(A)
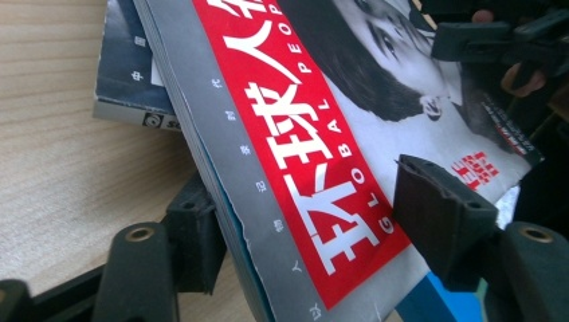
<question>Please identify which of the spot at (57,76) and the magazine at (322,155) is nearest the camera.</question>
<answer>The magazine at (322,155)</answer>
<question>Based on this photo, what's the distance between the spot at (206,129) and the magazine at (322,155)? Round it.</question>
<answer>4 centimeters</answer>
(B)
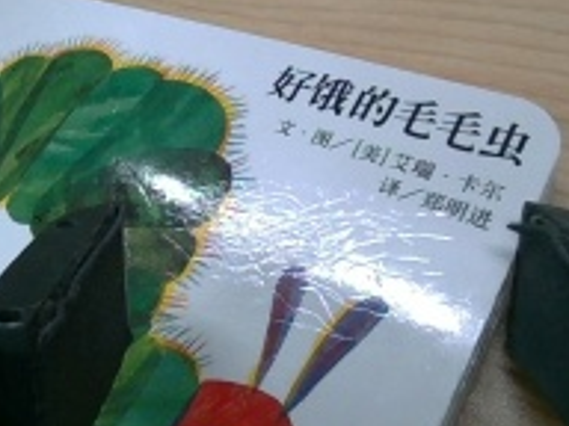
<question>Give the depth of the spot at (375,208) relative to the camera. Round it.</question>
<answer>10 centimeters</answer>
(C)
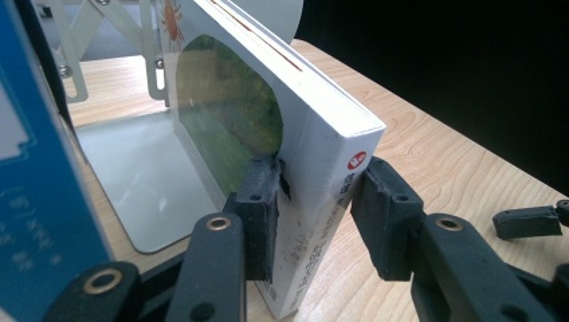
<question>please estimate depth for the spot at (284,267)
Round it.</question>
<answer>12 centimeters</answer>
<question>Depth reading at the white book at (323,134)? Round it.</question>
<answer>8 centimeters</answer>
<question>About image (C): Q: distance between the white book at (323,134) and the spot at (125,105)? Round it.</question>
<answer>25 centimeters</answer>
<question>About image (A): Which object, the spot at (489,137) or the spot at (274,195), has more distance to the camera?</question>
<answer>The spot at (489,137)</answer>
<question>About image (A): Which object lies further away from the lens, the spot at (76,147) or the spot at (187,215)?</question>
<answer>The spot at (76,147)</answer>
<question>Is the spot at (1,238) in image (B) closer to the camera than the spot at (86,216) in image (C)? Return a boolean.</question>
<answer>False</answer>
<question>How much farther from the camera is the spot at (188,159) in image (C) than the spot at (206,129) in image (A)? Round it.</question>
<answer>16 centimeters</answer>
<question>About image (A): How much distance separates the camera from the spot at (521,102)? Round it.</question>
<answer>25 centimeters</answer>
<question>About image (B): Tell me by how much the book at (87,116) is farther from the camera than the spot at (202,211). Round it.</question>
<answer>4 centimeters</answer>
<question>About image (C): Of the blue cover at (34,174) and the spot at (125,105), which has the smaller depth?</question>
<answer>The blue cover at (34,174)</answer>
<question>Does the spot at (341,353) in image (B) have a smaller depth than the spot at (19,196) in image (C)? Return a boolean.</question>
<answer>False</answer>
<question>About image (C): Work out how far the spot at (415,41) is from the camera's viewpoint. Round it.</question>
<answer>76 centimeters</answer>
